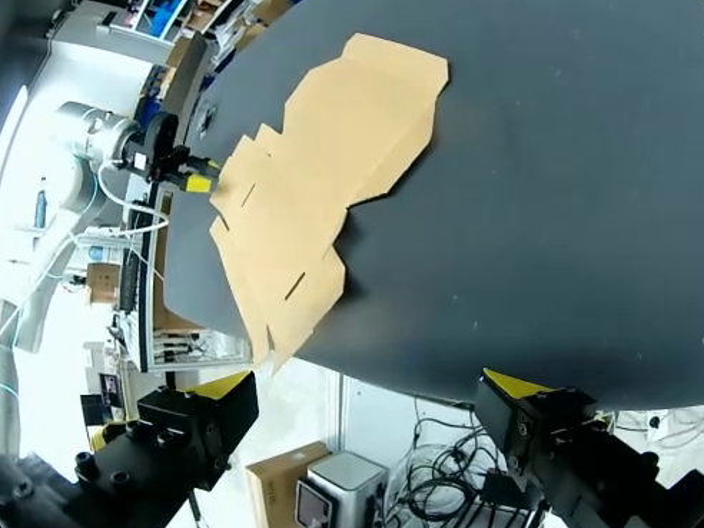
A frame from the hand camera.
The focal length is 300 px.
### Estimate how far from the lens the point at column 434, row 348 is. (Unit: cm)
That's 22 cm.

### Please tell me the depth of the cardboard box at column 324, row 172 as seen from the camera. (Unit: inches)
Around 13 in.

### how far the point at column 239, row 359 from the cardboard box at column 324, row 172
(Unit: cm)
I get 157 cm.

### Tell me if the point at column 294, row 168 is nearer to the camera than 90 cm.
Yes.

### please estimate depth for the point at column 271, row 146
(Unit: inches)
Its depth is about 16 in.

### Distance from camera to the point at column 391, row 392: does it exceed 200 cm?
No.

